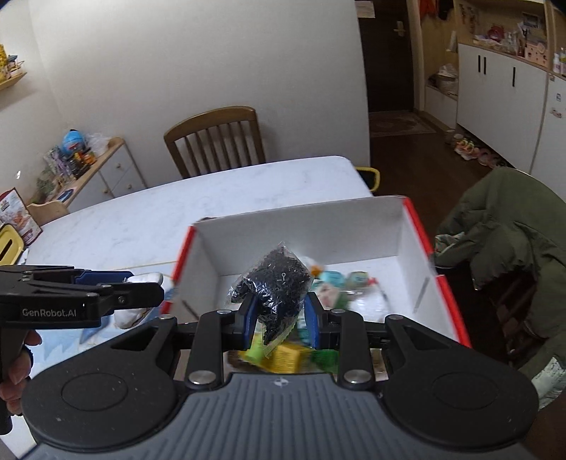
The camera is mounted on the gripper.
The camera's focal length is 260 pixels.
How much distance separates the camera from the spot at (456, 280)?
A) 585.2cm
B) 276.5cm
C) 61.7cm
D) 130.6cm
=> C
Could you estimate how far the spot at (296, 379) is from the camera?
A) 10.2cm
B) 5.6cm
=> B
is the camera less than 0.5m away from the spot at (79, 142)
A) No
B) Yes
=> A
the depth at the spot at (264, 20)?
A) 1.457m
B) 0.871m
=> B
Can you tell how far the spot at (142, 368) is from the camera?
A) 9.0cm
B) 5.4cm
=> B
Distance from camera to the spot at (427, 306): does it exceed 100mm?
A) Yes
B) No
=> A
